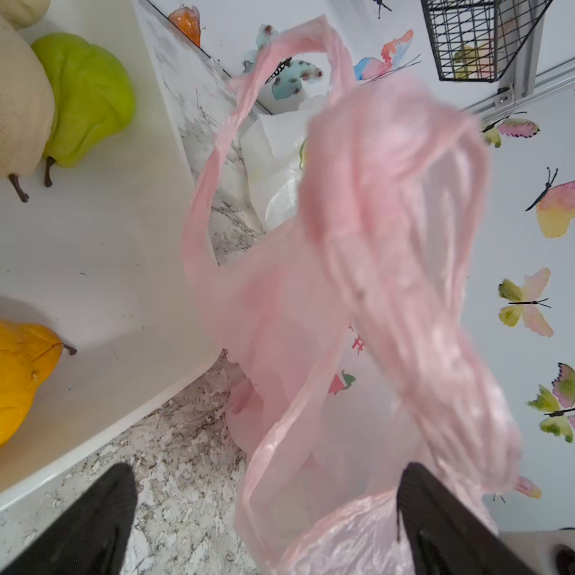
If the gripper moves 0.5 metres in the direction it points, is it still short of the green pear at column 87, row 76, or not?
No
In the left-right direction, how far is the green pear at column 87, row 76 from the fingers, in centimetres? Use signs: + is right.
-12.4
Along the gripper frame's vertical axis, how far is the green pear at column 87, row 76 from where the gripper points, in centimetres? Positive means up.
11.3
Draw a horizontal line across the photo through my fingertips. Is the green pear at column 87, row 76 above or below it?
Above
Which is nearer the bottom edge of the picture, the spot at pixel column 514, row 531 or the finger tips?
The spot at pixel column 514, row 531
